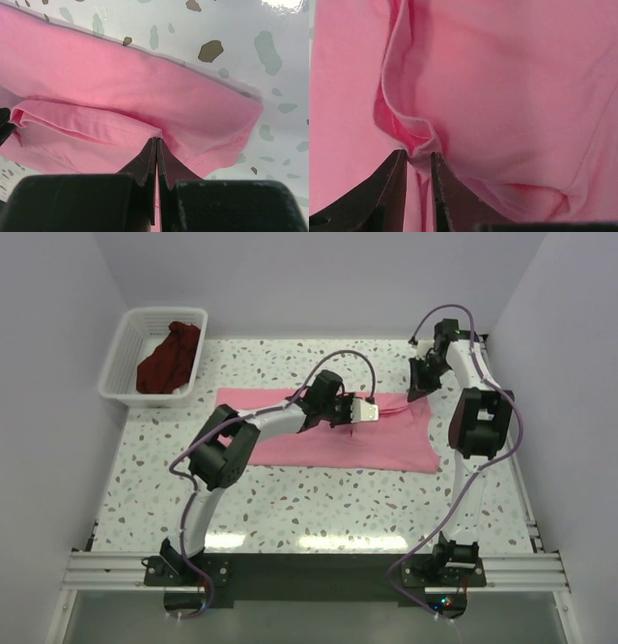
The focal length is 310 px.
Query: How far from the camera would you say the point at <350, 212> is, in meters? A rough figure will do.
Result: about 0.08 m
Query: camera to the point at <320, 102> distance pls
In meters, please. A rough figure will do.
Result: about 0.21 m
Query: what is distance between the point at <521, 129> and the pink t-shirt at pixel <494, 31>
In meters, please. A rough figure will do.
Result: about 0.05 m
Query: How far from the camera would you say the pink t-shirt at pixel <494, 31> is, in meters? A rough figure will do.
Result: about 0.17 m
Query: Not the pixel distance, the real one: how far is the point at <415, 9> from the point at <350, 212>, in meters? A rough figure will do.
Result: about 0.13 m
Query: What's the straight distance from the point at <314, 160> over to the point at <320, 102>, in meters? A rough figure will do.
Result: about 0.04 m
